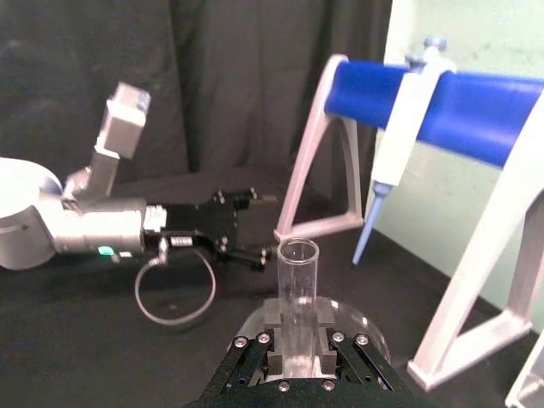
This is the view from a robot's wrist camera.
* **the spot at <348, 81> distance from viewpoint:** 435 mm
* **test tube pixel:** <297, 294>
